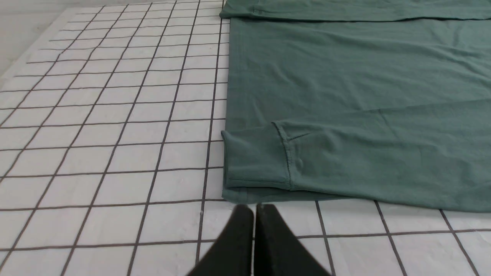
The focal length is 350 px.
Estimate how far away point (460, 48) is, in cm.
48.9
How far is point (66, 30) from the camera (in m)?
0.584
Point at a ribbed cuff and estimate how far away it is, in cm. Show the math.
Position in the image: (256, 162)
Endpoints: (224, 159), (287, 156)
Size in the image = sqrt((287 - 224)^2 + (159 - 156)^2) = 63 px
Real size ≈ 5.9 cm
Distance = focal length * real size / size in the image = 350 * 5.9 / 63 = 32.8 cm
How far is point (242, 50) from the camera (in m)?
0.512
